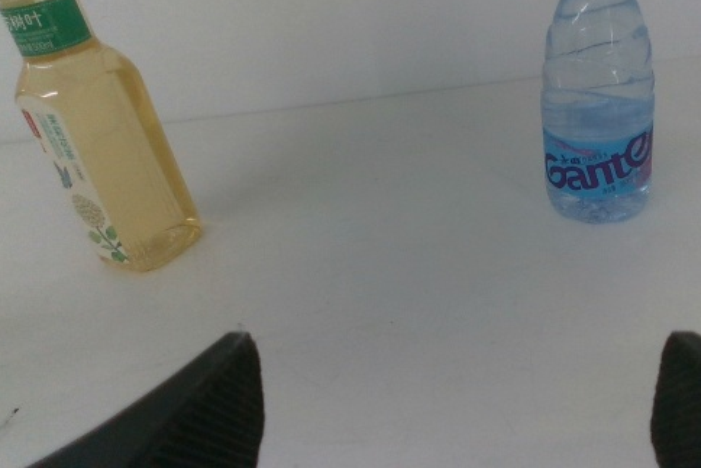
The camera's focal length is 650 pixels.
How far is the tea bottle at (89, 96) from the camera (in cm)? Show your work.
Real size ≈ 7.1 cm
Edges: (29, 129), (138, 71)
Apparent size = √((138 − 29)² + (129 − 71)²) = 123 px
Distance from the camera = focal length × real size ÷ apparent size = 650 × 7.1 ÷ 123 = 37.5 cm
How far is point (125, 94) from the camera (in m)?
0.391
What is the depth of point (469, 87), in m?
0.625
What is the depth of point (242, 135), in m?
0.608
